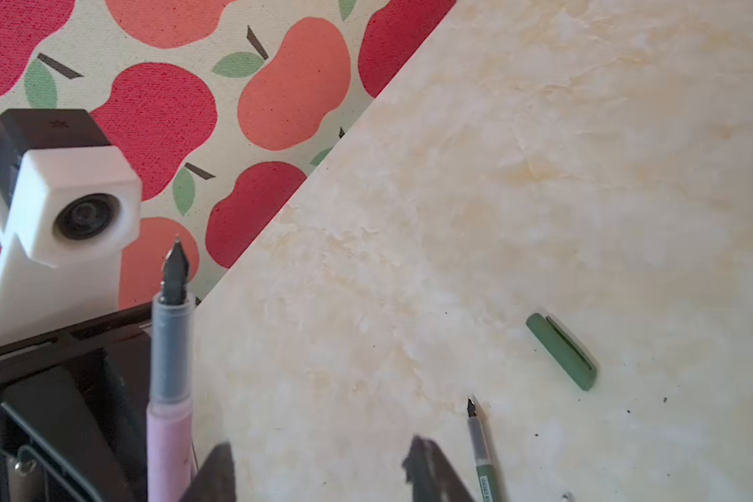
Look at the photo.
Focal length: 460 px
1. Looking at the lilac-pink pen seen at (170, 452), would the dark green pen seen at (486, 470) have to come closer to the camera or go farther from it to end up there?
closer
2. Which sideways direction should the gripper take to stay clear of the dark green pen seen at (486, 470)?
left
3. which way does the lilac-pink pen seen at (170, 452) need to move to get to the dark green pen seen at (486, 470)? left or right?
right
